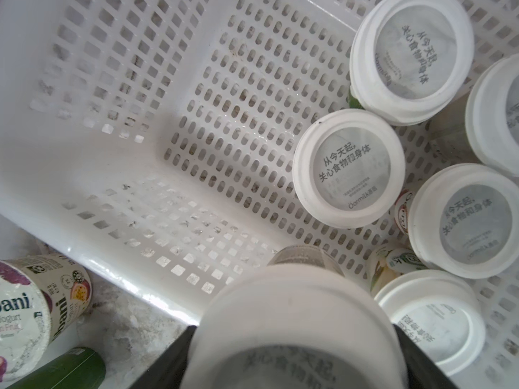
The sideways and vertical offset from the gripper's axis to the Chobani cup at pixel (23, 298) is 21.1 cm to the left and 5.8 cm down.
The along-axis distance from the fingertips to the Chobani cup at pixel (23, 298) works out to 7.0 cm.
